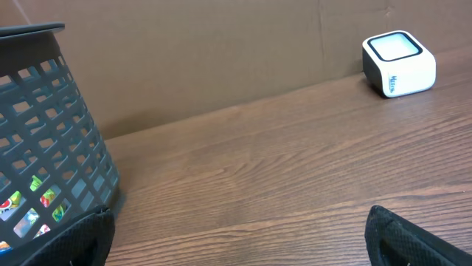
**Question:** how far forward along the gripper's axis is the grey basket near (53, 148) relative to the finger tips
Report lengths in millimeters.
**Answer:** The grey basket near (53, 148): 166 millimeters.

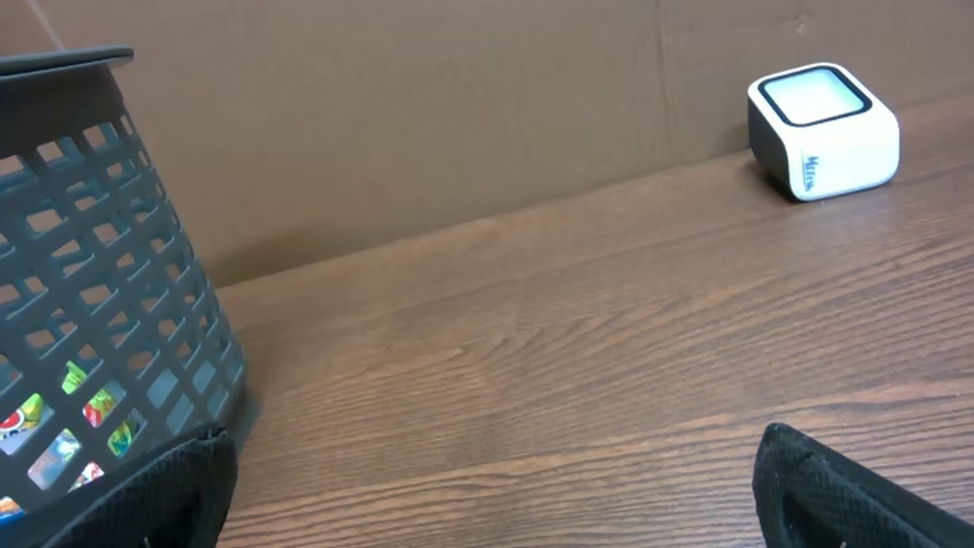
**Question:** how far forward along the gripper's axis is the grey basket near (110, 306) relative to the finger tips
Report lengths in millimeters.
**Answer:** The grey basket near (110, 306): 166 millimeters.

